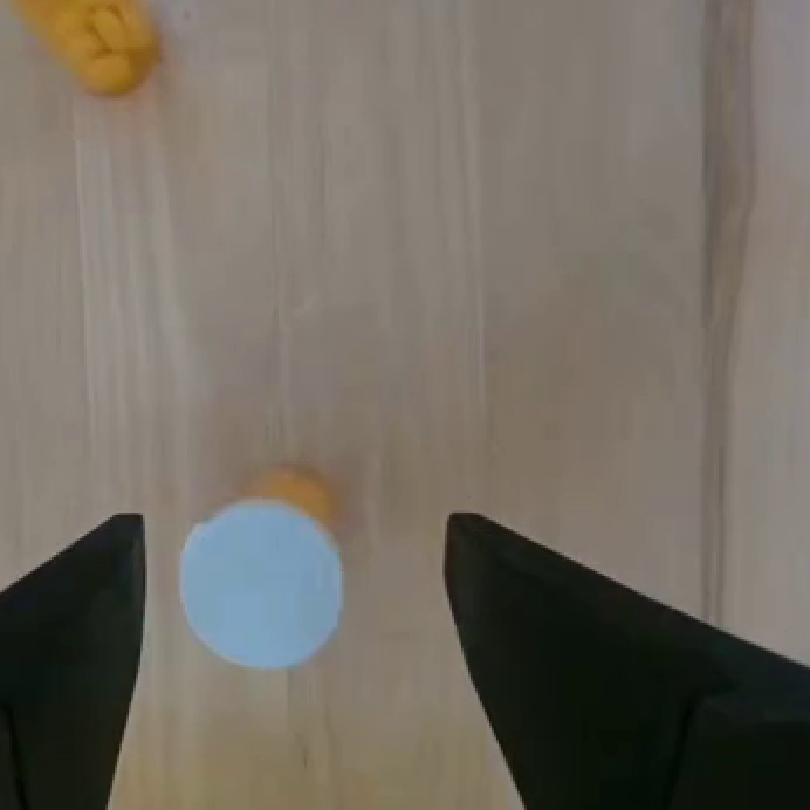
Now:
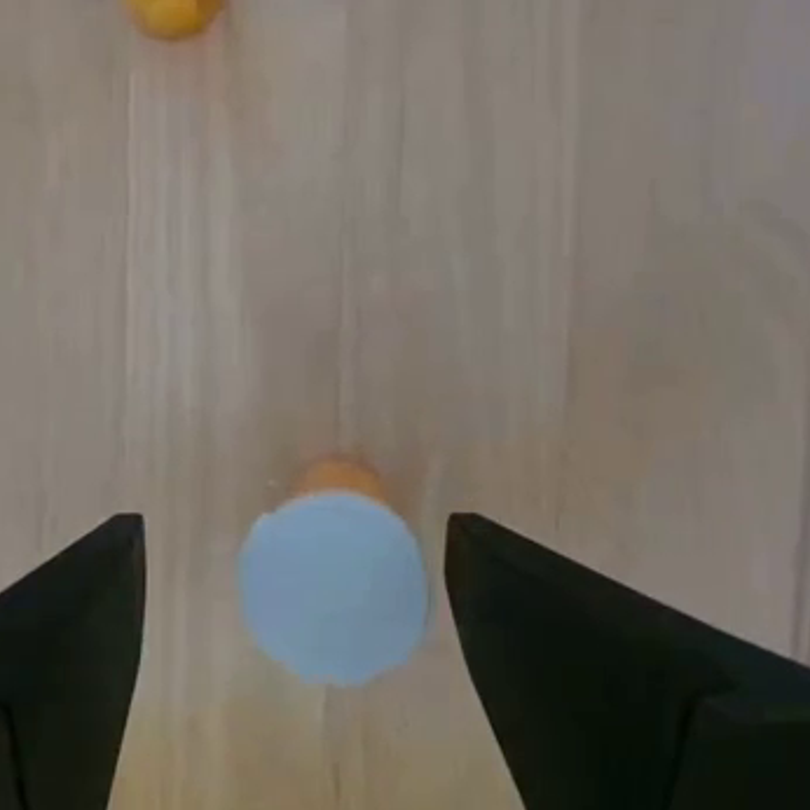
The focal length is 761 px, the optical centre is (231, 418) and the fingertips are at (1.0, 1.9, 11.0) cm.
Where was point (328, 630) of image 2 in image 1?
[259, 622]
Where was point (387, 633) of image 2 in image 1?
[307, 621]
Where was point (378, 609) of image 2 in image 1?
[297, 602]
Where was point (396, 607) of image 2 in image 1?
[313, 599]
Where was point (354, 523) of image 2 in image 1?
[274, 528]
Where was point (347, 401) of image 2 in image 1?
[290, 412]
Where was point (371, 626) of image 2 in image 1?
[295, 616]
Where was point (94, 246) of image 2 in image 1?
[52, 283]
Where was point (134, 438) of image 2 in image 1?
[100, 456]
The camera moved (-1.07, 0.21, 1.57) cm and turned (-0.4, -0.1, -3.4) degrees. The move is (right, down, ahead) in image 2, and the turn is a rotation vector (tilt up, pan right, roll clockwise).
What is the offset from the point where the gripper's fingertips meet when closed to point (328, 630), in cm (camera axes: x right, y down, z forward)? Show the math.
Match in image 1: (259, 622)
Lens distortion: small
With the camera's turn undone = (259, 622) rotated by (0.4, 0.1, 3.4) degrees = (248, 618)
Parallax in x = 248 - 328 = -80 px
Pixels from centre = 248 - 231 = 17 px
Depth = (focal length · move right - pixels from centre · move ahead) / parallax = (761 · (-1.07) - 17 · 1.57) / (-80) = (-814.27 - 26.69) / (-80) = -840.96 / (-80) = 10.5 cm
Right of the camera = (x - centre x) · depth / focal length = (328 - 231) · 10.5 / 761 = 1.3 cm
Down from the camera = (y - centre y) · depth / focal length = (630 - 418) · 10.5 / 761 = 2.9 cm
From the fingertips = (right, down, depth) - fingertips = (1.3, 2.9, 10.5) - (1.0, 1.9, 11.0) = (0.3, 1.0, -0.5) cm
Between the fingers? yes
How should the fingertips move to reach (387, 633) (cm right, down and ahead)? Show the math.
Match in image 1: (307, 621)
Lens distortion: small
With the camera's turn undone = (307, 621) rotated by (0.4, 0.1, 3.4) degrees = (296, 620)
Parallax in x = 296 - 387 = -91 px
Pixels from centre = 296 - 231 = 65 px
Depth = (focal length · move right - pixels from centre · move ahead) / parallax = (761 · (-1.07) - 65 · 1.57) / (-91) = (-814.27 - 102.05) / (-91) = -916.32 / (-91) = 10.1 cm
Right of the camera = (x - centre x) · depth / focal length = (387 - 231) · 10.1 / 761 = 2.1 cm
Down from the camera = (y - centre y) · depth / focal length = (633 - 418) · 10.1 / 761 = 2.9 cm
From the fingertips = (right, down, depth) - fingertips = (2.1, 2.9, 10.1) - (1.0, 1.9, 11.0) = (1.1, 1.0, -0.9) cm
Between the fingers? yes
